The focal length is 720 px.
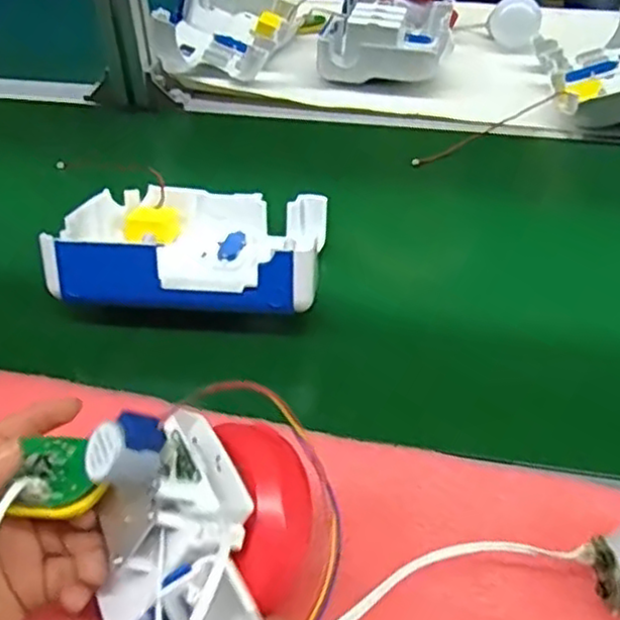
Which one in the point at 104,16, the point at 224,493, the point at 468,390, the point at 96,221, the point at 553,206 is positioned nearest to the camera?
the point at 224,493

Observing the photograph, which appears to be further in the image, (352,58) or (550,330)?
(550,330)

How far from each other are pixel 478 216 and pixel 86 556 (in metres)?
0.762

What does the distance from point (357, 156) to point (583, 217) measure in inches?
12.27

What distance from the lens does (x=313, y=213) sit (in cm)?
56.7

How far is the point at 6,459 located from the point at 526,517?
24.7 centimetres

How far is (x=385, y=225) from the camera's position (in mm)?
944

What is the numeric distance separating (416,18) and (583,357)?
50.3 centimetres

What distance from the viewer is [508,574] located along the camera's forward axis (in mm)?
347

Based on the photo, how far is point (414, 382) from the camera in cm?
102.9

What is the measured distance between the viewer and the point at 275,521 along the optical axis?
1.003 ft

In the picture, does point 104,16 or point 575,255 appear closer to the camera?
point 104,16

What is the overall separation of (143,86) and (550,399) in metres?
0.669

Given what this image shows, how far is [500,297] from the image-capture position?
3.245 feet

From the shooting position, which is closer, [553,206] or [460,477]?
[460,477]

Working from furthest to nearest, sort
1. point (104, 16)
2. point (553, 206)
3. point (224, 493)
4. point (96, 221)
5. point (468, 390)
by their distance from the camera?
point (468, 390), point (553, 206), point (104, 16), point (96, 221), point (224, 493)

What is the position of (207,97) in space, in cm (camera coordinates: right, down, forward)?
(-11.3, -23.4, 77.9)

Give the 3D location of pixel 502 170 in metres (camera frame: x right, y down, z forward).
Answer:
(0.248, -0.180, 0.916)

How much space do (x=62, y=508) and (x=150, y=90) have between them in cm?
54.5

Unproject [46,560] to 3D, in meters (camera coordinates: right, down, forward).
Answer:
(-0.119, 0.113, 0.328)

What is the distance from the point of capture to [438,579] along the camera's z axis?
34.6 cm

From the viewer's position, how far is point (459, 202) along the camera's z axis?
0.947 m

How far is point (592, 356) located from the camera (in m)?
0.982
